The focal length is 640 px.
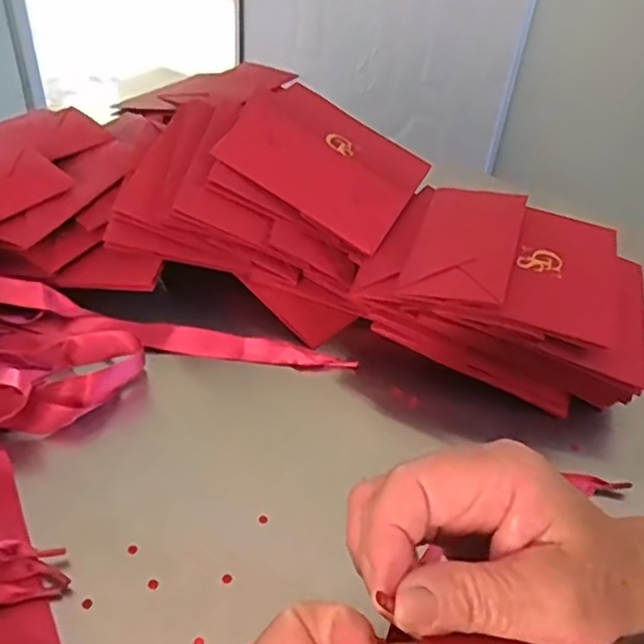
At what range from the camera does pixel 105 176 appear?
0.50m

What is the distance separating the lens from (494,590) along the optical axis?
8.13 inches

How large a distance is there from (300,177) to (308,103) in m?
0.10

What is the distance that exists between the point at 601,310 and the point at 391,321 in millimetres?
136

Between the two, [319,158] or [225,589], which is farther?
[319,158]

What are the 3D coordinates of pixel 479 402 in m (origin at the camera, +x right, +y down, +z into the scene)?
(0.113, 0.058, 0.461)

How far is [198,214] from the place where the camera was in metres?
0.45

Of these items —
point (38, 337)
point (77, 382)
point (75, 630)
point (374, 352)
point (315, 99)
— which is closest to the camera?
point (75, 630)

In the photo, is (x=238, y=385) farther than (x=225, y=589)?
Yes

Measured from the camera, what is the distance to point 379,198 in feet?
1.60

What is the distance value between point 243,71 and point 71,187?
0.29m

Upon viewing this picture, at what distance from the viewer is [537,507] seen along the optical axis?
0.22m

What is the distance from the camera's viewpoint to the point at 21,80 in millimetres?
1411

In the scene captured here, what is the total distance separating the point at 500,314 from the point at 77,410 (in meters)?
0.26

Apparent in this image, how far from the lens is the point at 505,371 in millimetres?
421

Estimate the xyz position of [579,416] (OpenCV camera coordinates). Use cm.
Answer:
(17.5, 6.5, 43.7)

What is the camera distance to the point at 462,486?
221mm

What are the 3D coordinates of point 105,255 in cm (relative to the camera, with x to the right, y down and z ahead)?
(-15.4, -4.8, 45.8)

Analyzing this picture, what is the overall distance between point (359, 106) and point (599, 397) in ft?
6.54

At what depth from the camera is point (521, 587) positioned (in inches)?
8.14

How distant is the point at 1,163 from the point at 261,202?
0.692 feet

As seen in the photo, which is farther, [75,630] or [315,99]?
[315,99]

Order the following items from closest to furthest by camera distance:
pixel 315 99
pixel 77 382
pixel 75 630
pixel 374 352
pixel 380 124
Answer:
pixel 75 630 → pixel 77 382 → pixel 374 352 → pixel 315 99 → pixel 380 124
